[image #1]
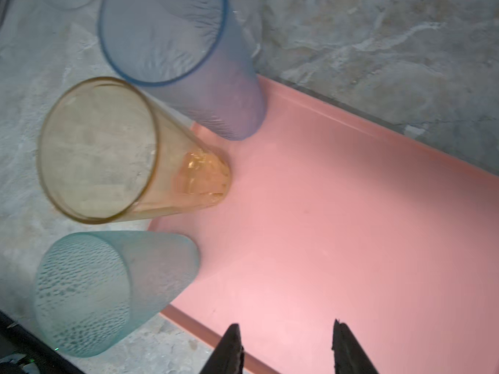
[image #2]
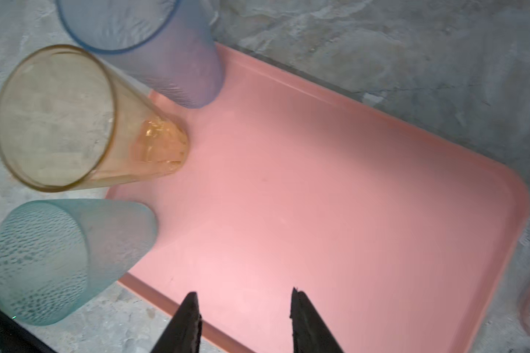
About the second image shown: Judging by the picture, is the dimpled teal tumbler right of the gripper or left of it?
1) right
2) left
2

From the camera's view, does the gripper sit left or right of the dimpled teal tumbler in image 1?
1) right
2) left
1

